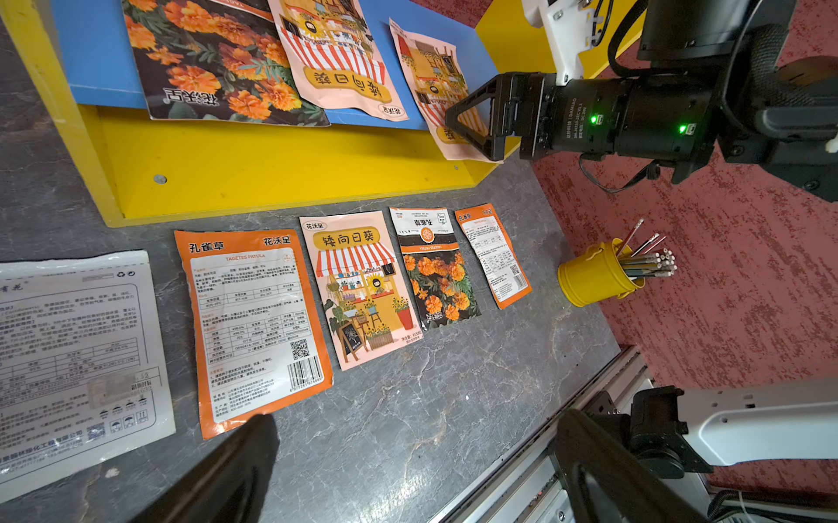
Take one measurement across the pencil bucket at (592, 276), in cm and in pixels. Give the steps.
Actual size: about 11.1 cm
Opposite edges: (565, 295), (619, 265)
Size in the image = sqrt((619 - 565)^2 + (295 - 265)^2) = 62 px
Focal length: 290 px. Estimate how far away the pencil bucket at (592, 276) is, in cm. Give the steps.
Distance from the camera = focal length * actual size / size in the image = 290 * 11.1 / 62 = 51.9 cm
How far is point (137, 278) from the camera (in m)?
0.249
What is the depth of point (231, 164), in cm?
31.9
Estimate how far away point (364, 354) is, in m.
0.327
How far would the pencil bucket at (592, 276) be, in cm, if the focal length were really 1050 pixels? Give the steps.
Distance from the camera = focal length * actual size / size in the image = 1050 * 11.1 / 62 = 188.0 cm
